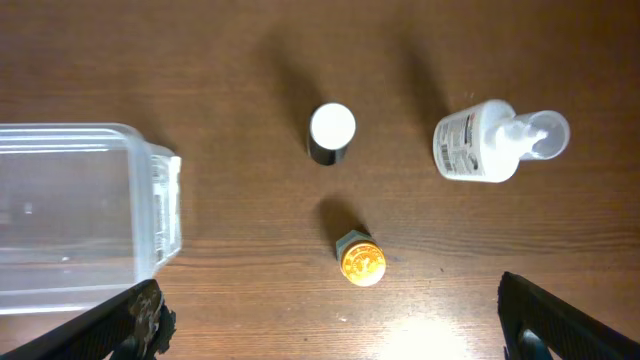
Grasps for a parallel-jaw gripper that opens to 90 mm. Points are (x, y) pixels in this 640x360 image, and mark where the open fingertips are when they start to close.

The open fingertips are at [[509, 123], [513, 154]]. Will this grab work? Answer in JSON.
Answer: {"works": false, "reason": "too_narrow"}

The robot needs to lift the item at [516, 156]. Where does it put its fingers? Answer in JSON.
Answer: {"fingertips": [[508, 97], [515, 180]]}

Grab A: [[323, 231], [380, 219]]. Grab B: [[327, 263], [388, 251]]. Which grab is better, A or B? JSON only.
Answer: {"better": "B", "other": "slips"}

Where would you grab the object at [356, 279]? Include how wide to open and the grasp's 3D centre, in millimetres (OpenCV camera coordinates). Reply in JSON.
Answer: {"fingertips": [[331, 271], [384, 237]], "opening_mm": 61, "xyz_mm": [39, 73, 313]}

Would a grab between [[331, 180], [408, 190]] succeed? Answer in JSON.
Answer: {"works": false, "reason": "misses"}

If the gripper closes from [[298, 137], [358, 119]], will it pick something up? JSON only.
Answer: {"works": true}

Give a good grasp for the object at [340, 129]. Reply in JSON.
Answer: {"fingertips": [[300, 111], [357, 151]]}

